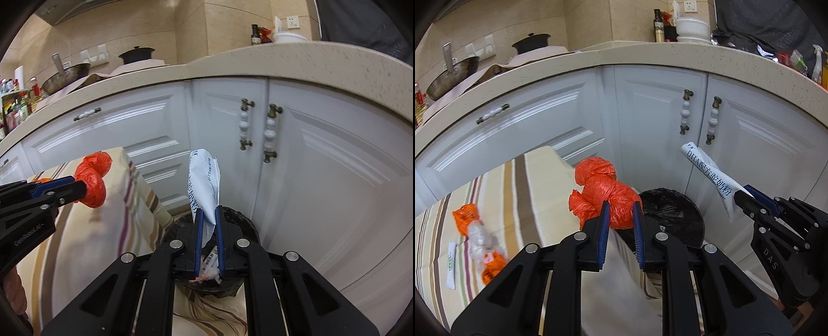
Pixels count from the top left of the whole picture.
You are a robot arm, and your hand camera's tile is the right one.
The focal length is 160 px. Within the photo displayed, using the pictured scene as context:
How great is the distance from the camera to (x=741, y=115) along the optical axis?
257 millimetres

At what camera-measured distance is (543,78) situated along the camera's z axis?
15.81 inches

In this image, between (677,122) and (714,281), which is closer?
(714,281)

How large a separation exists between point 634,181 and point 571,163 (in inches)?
12.11

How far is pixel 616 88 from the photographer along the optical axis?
0.54 m

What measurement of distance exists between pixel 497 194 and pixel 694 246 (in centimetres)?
50.5

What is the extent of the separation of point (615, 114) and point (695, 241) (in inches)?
21.20

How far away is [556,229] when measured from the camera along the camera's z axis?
18.9cm

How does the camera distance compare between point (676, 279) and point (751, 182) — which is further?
point (751, 182)

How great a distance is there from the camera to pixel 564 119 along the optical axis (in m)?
0.53

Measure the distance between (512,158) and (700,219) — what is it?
64.4 cm

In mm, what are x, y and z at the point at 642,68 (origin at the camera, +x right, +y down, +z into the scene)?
(59, -286, 401)

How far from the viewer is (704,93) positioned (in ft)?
0.99

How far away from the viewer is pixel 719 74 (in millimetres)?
237

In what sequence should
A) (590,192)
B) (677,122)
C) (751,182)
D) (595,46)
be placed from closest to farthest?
(590,192), (751,182), (677,122), (595,46)

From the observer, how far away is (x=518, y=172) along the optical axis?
292 millimetres

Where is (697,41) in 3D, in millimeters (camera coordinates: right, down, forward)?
(344, -574, 498)
